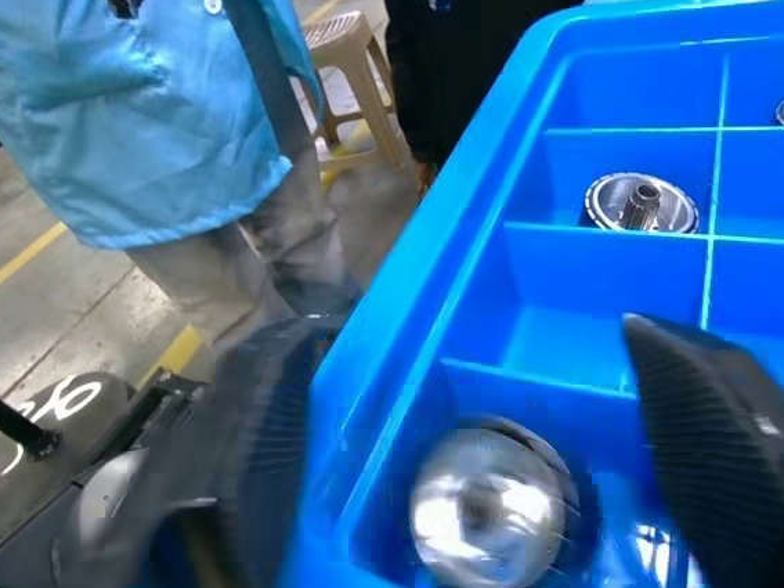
Measured across, the roller comes to 3.3 centimeters.
Seen from the camera, of the roller and the blue coat the further one is the blue coat.
